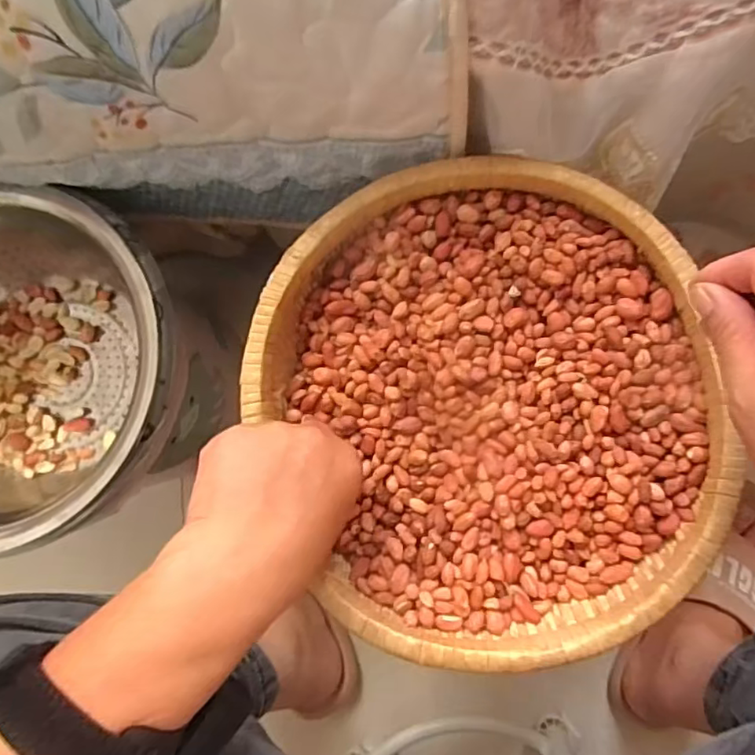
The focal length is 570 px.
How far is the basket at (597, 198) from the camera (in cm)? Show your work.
Opposite edges: (491, 155), (491, 673)
Real span ≈ 31.5 cm
Span in pixels = 673 − 155 = 518 px
Distance from the camera = focal length × real span / span in pixels = 570 × 31.5 / 518 = 34.7 cm
